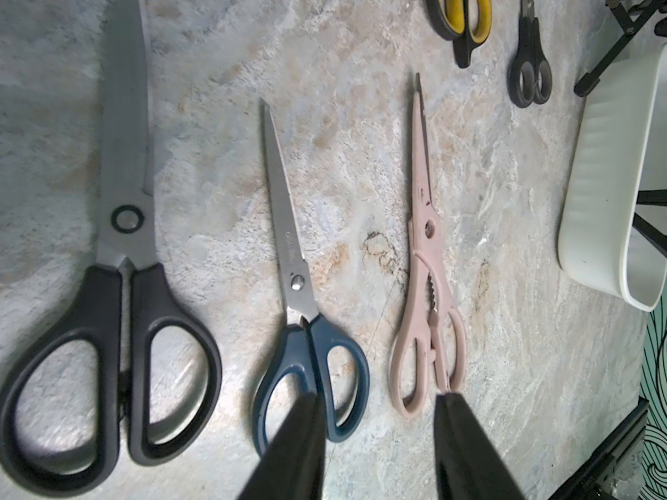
Please say if the white rounded plastic storage box located at [633, 132] is on the left or right of the tool.
Right.
Are my fingertips within 7 inches of the navy-handled scissors located at [307, 341]? Reply YES or NO.
YES.
How deep is the white rounded plastic storage box located at [633, 132] relative to the fingertips, in the gripper's pointing direction in inches?
Roughly 10.0 inches.
